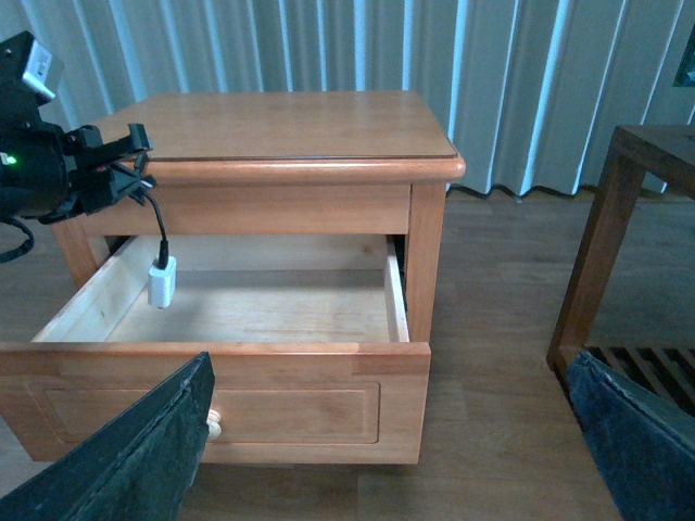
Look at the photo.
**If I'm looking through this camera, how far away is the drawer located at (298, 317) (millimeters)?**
532

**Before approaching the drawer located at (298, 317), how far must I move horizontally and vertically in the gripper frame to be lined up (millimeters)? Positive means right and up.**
-71, -252

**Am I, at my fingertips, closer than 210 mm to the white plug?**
no

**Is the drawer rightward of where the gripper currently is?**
no

